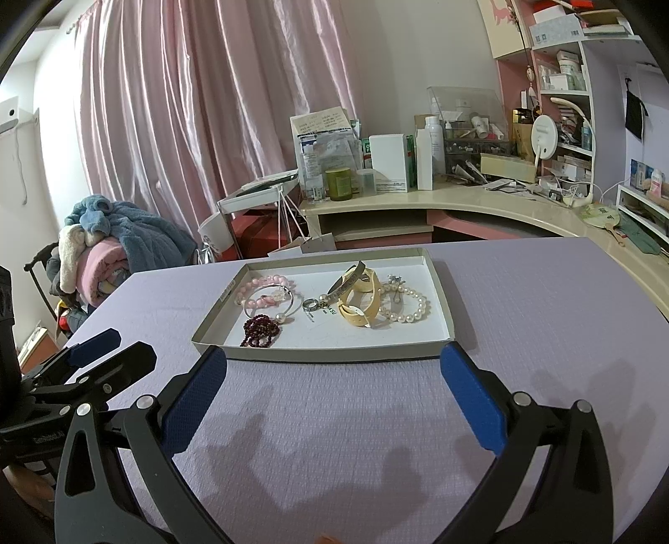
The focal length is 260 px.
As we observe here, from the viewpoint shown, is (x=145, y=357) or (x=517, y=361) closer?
(x=145, y=357)

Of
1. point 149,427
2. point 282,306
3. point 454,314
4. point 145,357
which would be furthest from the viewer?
point 282,306

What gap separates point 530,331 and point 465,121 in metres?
0.927

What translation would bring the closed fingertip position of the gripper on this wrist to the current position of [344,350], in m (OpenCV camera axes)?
(0.008, 0.037, 0.108)

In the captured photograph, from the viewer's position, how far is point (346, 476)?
15.2 cm

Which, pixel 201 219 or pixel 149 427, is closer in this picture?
pixel 149 427

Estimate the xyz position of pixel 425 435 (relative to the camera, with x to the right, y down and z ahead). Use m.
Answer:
(0.074, 0.132, 0.169)

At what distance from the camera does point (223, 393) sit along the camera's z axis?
0.236 metres

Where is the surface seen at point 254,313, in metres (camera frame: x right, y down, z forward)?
(-0.113, 0.057, 0.350)

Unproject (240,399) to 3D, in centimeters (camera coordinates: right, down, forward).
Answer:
(-9.6, 12.9, 22.9)

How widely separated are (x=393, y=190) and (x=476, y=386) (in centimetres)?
78.5

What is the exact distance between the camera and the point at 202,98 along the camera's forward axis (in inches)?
32.48

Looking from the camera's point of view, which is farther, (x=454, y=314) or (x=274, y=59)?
(x=274, y=59)

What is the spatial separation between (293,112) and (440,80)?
2.153ft

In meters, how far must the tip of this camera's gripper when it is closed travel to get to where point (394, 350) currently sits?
0.121

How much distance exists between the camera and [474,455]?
0.141 m

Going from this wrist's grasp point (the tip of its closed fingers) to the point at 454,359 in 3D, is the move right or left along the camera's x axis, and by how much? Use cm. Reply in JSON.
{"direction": "right", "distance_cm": 4.5}

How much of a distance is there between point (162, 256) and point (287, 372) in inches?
41.18

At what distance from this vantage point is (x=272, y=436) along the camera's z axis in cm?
19.0

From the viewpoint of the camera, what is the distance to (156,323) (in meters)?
0.363

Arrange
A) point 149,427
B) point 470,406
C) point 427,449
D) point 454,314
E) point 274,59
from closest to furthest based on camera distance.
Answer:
point 149,427 → point 470,406 → point 427,449 → point 454,314 → point 274,59

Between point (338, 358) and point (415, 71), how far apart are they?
113.6cm

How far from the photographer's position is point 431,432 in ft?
0.562

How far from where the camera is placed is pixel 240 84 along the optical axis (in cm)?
79.3

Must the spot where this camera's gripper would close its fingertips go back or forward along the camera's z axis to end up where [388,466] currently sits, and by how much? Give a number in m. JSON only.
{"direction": "forward", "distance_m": 0.024}

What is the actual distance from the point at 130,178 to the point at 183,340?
1330 mm

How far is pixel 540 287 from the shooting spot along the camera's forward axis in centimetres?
28.0
